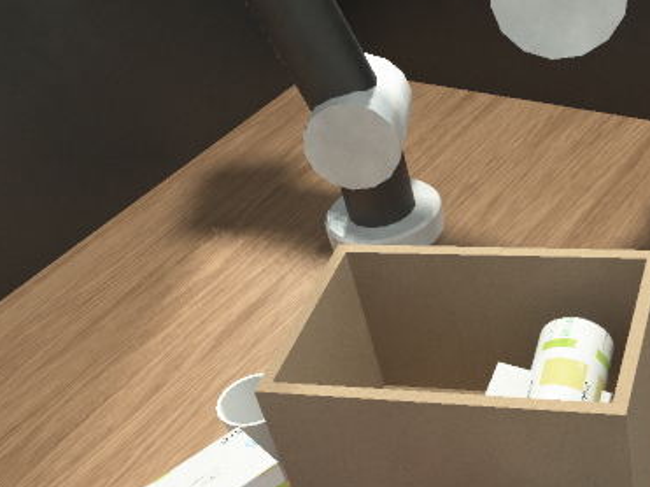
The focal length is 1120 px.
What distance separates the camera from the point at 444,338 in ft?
3.48

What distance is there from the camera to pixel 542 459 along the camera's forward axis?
0.84 meters

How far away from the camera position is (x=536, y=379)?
36.04 inches

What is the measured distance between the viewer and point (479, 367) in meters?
1.07

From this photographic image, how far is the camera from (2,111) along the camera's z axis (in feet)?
4.58

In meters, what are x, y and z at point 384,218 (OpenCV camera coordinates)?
(0.069, -0.029, 1.302)

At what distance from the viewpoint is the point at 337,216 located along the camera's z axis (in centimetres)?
135.1

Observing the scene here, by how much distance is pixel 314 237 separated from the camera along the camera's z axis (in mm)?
1391

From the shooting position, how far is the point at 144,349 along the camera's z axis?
4.214 ft

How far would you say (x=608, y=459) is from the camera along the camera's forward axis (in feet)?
2.66
